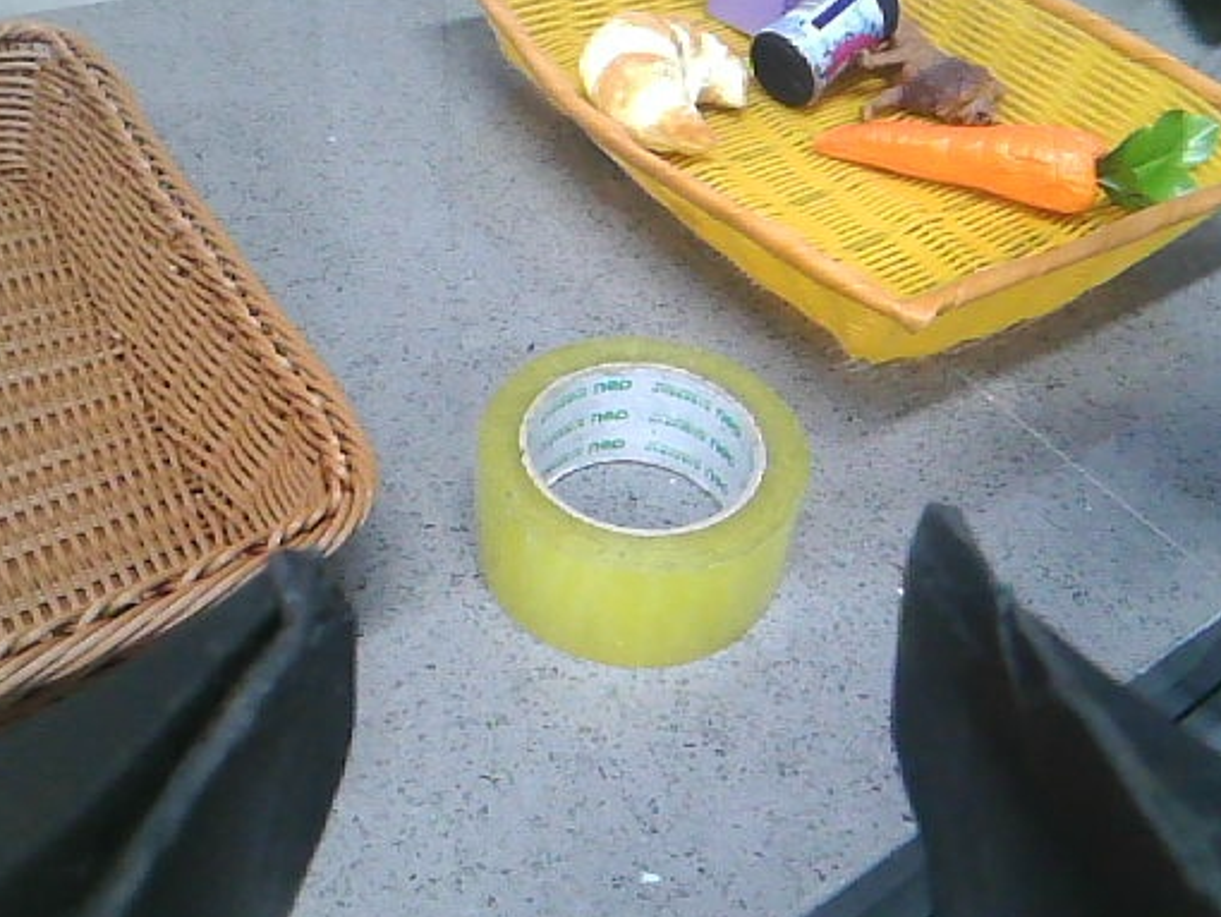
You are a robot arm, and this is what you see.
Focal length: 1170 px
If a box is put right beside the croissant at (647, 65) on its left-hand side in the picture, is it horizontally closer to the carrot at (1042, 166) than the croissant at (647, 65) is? no
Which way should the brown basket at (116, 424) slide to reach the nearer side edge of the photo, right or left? left
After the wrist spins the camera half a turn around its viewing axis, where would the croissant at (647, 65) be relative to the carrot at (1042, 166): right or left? right
